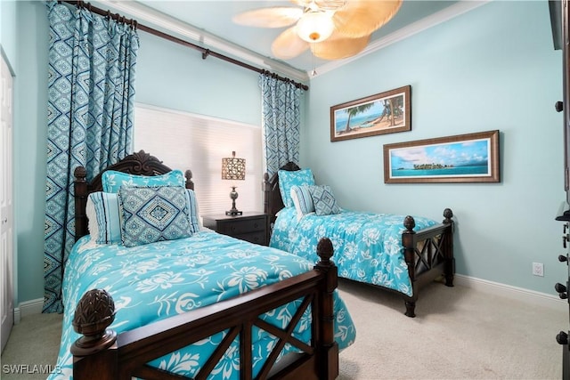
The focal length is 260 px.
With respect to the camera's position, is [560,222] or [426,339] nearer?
[426,339]

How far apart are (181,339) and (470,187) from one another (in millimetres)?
3080

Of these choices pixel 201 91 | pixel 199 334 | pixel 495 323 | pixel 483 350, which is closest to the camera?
pixel 199 334

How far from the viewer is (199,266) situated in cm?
127

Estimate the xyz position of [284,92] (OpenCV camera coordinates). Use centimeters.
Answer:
(-1, -151, 412)

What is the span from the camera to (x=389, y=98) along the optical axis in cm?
345

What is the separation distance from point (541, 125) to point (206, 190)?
354cm

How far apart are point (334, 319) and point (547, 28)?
3174 mm

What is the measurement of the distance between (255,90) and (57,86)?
2276 mm

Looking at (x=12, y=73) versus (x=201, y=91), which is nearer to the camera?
(x=12, y=73)

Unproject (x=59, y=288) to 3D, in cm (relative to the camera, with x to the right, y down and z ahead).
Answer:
(-194, 85, 227)

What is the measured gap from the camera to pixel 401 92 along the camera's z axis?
333 cm

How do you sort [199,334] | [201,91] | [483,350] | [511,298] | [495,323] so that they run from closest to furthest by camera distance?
[199,334], [483,350], [495,323], [511,298], [201,91]

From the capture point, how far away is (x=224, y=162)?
329cm

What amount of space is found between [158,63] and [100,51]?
1.92 ft

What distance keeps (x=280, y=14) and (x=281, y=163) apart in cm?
219

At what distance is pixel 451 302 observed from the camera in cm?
245

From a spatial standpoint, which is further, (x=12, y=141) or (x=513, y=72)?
(x=513, y=72)

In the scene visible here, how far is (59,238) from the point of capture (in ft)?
7.42

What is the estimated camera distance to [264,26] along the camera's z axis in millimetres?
2250

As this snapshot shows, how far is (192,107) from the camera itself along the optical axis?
3217mm

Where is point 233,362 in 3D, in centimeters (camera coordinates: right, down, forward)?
(-20, 67, 102)

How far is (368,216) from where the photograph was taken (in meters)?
3.09
